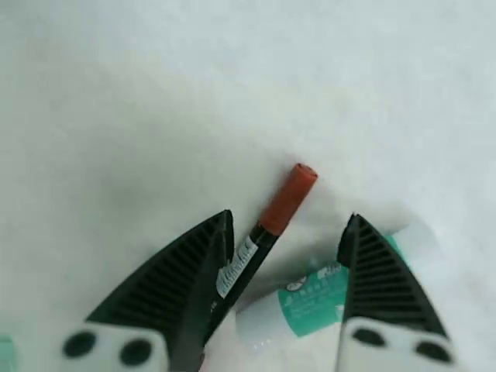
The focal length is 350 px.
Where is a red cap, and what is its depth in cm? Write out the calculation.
Position in the image: (276, 217)
Edges: (267, 230), (309, 167)
Apparent size = √((309 - 267)² + (230 - 167)²) = 76 px
Physical size ≈ 3.2 cm
Depth = focal length × physical size / apparent size = 350 × 3.2 / 76 = 14.7 cm
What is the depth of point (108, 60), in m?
0.129
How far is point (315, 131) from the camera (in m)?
0.136
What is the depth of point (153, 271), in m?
0.101
